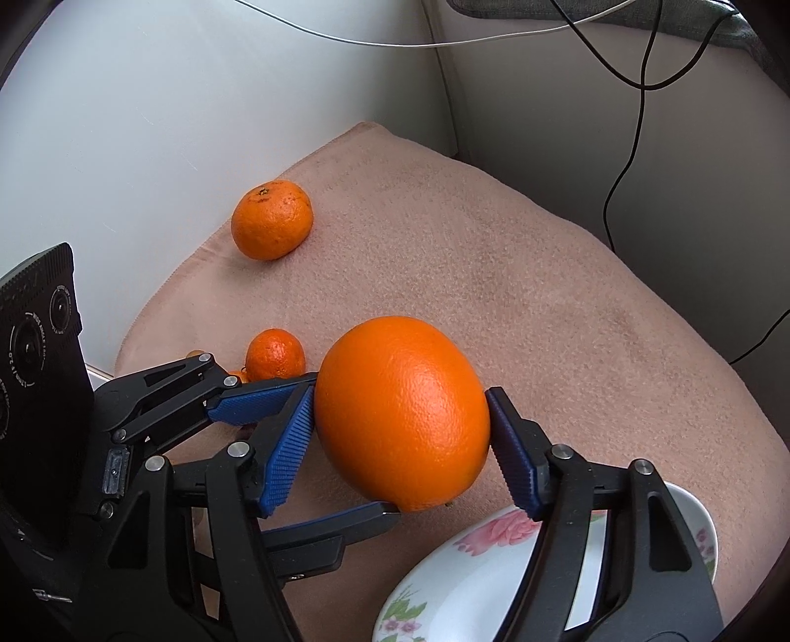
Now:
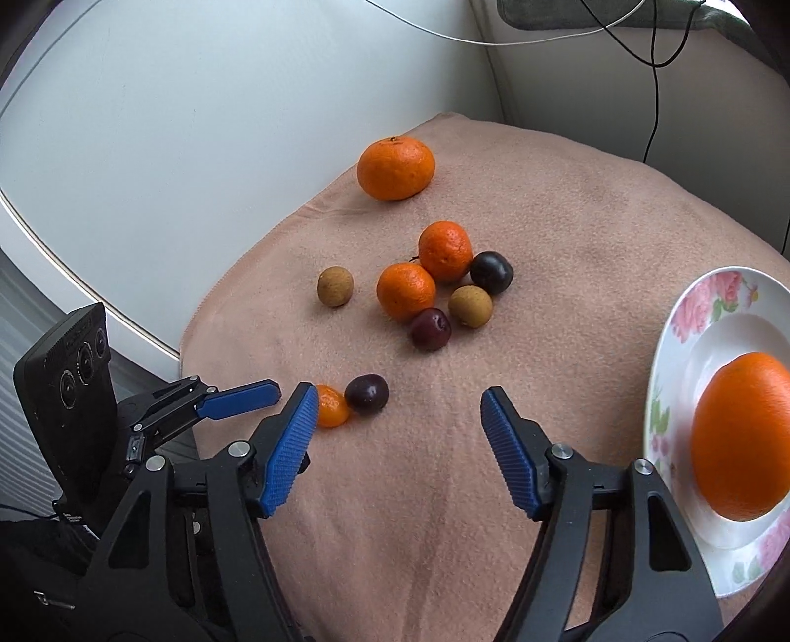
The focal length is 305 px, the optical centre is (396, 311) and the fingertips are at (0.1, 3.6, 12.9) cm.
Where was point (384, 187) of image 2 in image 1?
[253, 250]
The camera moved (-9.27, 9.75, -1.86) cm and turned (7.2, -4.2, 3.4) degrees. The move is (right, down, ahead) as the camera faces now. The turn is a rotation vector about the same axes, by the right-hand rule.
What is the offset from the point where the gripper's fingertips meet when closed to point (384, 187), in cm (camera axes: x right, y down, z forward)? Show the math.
In image 1: (253, 250)
Lens distortion: small
Without the rotation = (253, 250) rotated by (-7.2, 4.2, -3.4) degrees = (279, 298)
Parallax in y = 298 - 187 = 111 px
Pixels from centre = 298 - 311 = -13 px
Depth = (focal length × move down - pixels from centre × move ahead) / parallax = (305 × 9.75 - (-13) × (-1.86)) / 111 = (2973.75 - 24.18) / 111 = 2949.57 / 111 = 26.6 cm
Right of the camera ≈ -1.1 cm
Down from the camera ≈ -11.5 cm
From the fingertips = (right, down, depth) - fingertips = (-1.1, -11.5, 26.6) - (0.1, 3.6, 12.9) = (-1.2, -15.1, 13.7) cm
Between the fingers? no
